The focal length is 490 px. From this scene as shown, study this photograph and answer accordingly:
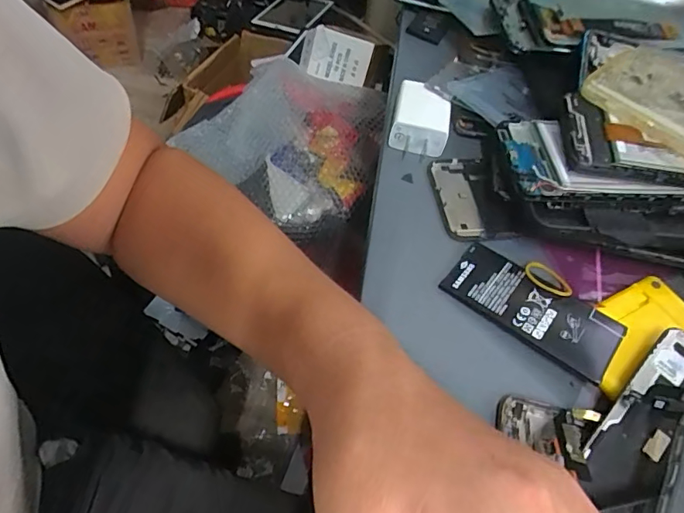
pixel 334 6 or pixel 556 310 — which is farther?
pixel 334 6

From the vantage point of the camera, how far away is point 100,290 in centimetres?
59.7

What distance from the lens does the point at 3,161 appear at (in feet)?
0.778

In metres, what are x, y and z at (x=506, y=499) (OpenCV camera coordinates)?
(0.049, 0.073, 0.145)

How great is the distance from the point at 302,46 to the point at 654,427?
921 mm

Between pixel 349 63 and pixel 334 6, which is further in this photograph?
pixel 334 6

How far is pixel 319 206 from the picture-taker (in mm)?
762

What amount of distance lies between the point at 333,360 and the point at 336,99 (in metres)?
0.706

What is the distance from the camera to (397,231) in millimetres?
323

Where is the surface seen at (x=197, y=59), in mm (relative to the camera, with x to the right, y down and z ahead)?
(-457, -626, 1539)

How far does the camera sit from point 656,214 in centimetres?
30.0

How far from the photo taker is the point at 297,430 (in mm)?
881

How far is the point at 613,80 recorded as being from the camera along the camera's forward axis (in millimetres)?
335

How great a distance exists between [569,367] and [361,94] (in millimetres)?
679

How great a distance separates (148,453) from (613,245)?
44.4 cm

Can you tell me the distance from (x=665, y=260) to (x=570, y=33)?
0.188 metres

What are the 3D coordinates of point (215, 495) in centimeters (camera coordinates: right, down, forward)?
(-11.7, 22.1, 44.8)

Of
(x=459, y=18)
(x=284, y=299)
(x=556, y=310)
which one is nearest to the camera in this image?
(x=284, y=299)

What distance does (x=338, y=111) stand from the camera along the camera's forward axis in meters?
0.826

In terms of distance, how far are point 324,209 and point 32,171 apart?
52.7cm

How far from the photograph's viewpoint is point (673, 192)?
11.67 inches

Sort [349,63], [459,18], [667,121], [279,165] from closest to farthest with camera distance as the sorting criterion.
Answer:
[667,121], [459,18], [279,165], [349,63]

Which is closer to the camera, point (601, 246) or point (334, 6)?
point (601, 246)
